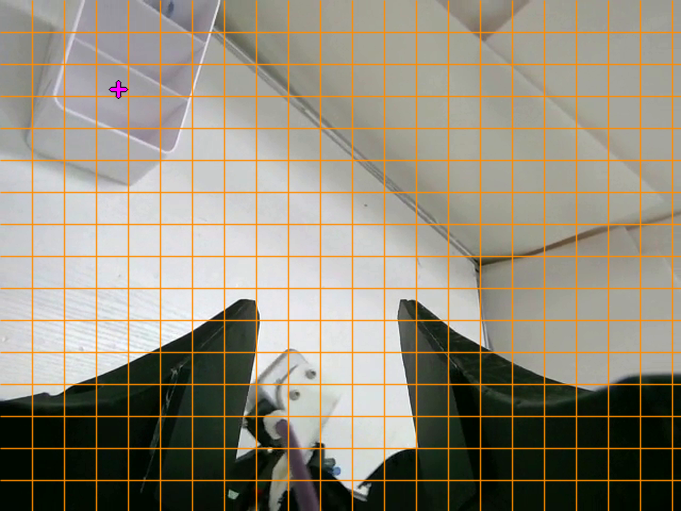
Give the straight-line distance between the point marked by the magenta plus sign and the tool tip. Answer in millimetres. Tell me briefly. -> About 316mm.
